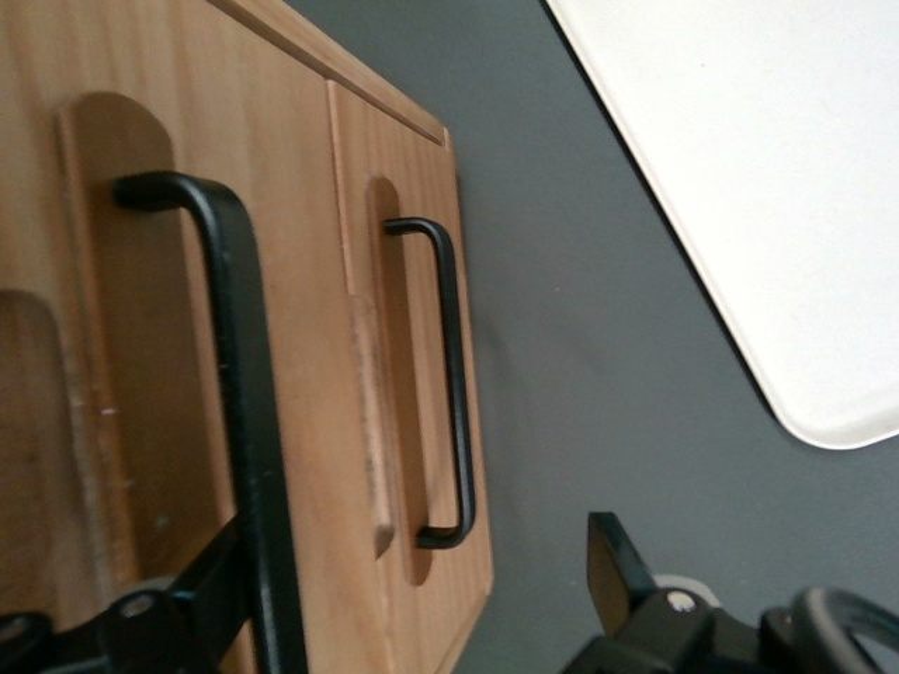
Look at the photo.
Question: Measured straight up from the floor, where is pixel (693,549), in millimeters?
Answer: 0 mm

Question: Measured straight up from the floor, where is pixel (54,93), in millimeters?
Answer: 296 mm

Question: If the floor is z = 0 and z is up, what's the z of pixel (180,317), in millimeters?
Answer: 272 mm

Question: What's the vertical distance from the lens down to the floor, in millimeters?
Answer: 384 mm

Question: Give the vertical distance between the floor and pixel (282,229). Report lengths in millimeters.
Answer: 224 mm

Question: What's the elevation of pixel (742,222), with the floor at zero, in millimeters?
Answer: 0 mm

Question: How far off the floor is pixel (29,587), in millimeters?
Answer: 316 mm

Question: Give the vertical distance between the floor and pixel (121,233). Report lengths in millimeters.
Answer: 286 mm

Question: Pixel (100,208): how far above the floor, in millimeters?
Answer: 290 mm

